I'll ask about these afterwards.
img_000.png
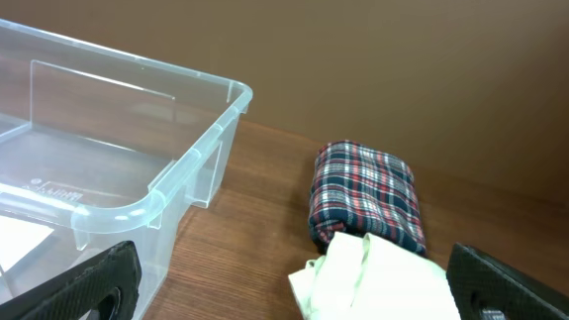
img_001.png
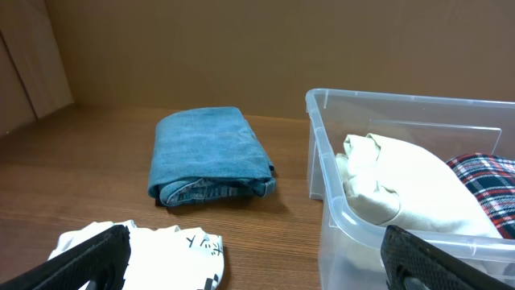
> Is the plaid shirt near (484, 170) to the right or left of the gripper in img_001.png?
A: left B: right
B
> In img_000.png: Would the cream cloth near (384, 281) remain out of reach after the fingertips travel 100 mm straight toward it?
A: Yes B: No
A
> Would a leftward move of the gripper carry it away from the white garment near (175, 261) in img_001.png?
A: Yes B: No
B
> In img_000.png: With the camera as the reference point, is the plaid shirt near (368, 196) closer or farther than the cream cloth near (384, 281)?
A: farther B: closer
A
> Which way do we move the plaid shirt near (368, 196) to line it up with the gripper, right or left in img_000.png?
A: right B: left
B
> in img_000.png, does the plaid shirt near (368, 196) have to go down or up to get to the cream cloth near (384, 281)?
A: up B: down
B
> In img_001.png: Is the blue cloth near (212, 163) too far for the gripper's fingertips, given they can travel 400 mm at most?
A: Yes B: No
B
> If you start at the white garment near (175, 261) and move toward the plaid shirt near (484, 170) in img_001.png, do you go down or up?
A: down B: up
B
